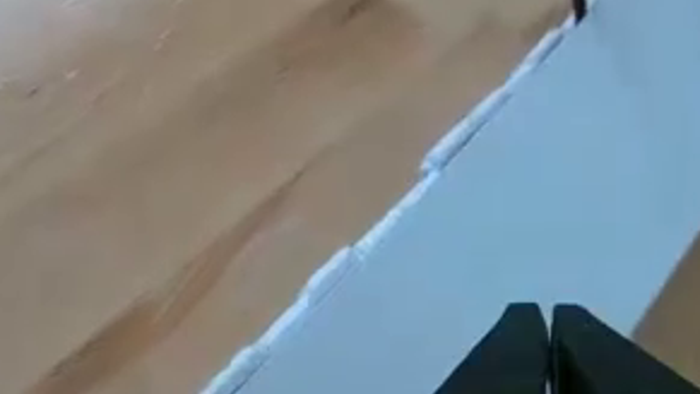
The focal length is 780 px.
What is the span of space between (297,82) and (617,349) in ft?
0.570

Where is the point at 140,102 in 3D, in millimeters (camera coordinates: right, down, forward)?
(-60, -28, 239)

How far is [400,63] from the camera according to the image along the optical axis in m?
0.250

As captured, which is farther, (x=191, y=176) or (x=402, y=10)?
(x=402, y=10)

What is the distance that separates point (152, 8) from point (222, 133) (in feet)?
0.181

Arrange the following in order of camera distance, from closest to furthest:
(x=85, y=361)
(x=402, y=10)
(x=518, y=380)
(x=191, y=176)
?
(x=518, y=380), (x=85, y=361), (x=191, y=176), (x=402, y=10)

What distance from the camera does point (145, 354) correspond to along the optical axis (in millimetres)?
197

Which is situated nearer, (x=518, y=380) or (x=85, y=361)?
(x=518, y=380)

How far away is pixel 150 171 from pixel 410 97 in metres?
0.079

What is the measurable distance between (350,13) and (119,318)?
123 mm

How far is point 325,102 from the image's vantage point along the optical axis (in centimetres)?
24.1

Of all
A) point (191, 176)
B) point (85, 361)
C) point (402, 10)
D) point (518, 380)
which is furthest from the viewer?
point (402, 10)

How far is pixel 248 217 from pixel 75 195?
4.6 centimetres

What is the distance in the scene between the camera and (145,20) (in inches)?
10.10

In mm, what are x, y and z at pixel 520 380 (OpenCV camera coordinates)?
(18, 19, 78)

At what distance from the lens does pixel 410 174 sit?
0.747ft

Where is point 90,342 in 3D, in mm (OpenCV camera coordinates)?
(-62, 35, 198)

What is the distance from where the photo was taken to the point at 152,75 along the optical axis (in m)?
0.244

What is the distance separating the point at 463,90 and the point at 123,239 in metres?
0.109

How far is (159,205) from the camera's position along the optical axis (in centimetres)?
22.0

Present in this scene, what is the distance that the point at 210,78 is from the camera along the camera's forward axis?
0.245 m

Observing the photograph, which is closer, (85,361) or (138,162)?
(85,361)

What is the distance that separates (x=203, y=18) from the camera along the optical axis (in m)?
0.258
